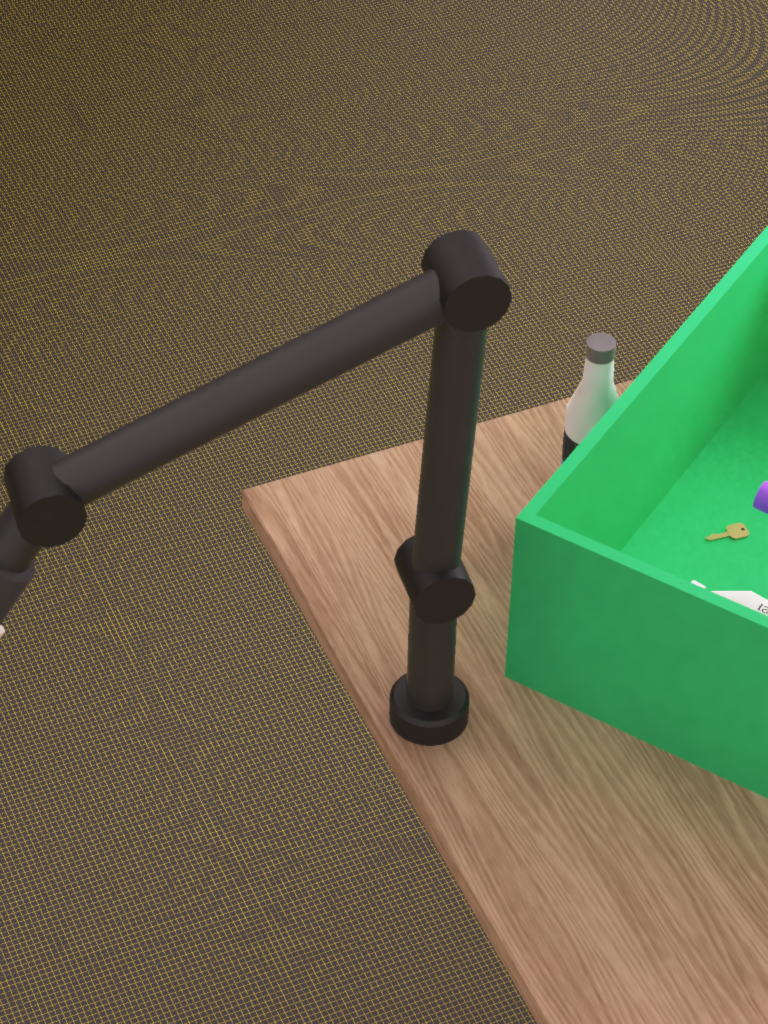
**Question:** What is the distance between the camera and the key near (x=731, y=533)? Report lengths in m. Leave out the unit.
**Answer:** 2.8

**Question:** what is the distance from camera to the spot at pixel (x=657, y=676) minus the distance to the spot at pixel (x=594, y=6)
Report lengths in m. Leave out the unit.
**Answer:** -2.6

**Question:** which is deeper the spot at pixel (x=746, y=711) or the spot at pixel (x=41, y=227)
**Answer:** spot at pixel (x=41, y=227)

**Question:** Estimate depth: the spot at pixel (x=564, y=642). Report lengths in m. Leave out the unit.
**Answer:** 2.5

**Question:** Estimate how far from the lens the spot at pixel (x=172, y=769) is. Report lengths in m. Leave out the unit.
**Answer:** 3.6

